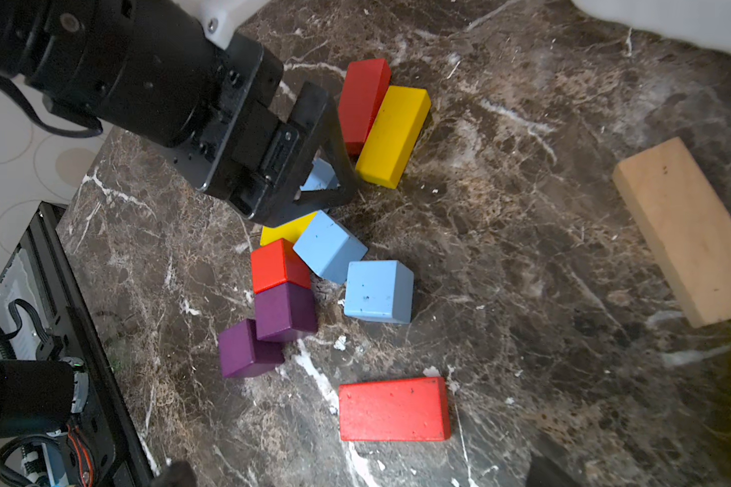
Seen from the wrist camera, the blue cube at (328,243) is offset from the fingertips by 0.8 inches to the left.
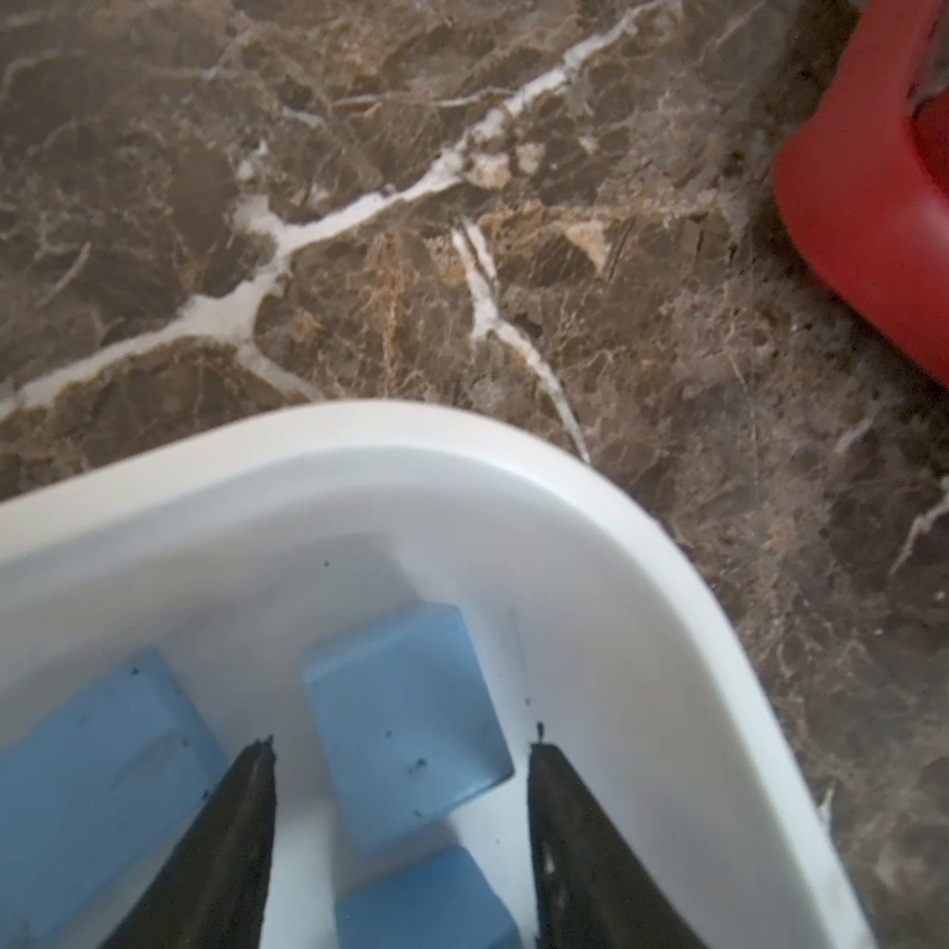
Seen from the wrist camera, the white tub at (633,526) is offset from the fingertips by 1.2 inches to the right.
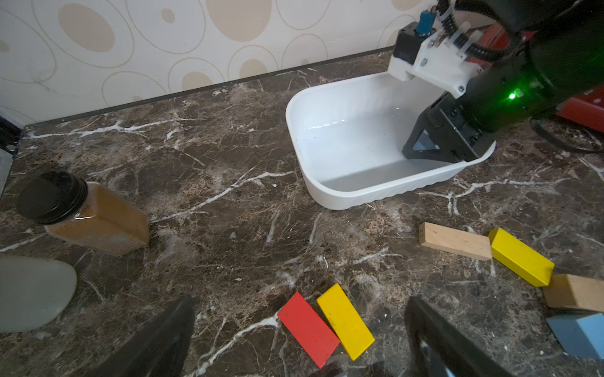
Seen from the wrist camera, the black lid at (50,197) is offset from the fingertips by 8.0 inches to the left.
